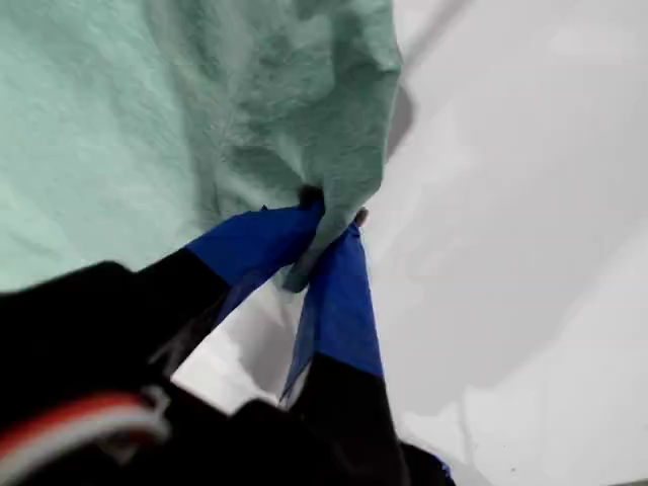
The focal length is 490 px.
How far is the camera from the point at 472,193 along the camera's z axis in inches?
8.21

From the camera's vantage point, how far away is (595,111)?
17.6 centimetres

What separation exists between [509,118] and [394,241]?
7.7 cm

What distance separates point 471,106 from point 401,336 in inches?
5.57

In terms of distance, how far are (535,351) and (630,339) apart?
4.3 cm

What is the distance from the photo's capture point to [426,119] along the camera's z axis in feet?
0.627

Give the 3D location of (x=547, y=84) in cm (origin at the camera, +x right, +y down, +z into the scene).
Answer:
(7.8, -5.5, 17.3)

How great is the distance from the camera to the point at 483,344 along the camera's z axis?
268 millimetres

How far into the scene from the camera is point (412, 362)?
0.292 meters

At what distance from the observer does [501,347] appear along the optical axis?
0.266 m

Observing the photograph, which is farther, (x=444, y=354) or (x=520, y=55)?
(x=444, y=354)

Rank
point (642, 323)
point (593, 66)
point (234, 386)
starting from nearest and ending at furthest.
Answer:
point (593, 66)
point (642, 323)
point (234, 386)

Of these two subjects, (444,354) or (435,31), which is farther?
(444,354)

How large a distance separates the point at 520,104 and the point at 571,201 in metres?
0.049

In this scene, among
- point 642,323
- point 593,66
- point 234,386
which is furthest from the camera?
point 234,386

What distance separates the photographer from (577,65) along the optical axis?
167 mm

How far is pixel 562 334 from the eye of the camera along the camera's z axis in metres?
0.249

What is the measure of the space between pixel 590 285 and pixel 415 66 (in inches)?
5.09

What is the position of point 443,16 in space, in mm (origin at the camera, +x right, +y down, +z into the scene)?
(41, -75, 166)

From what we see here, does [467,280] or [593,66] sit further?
[467,280]

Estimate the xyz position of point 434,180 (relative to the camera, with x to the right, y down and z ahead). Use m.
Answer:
(0.048, -0.026, 0.208)

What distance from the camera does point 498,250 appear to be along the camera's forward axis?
22.4 cm

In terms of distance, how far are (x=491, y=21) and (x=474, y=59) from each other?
13 mm
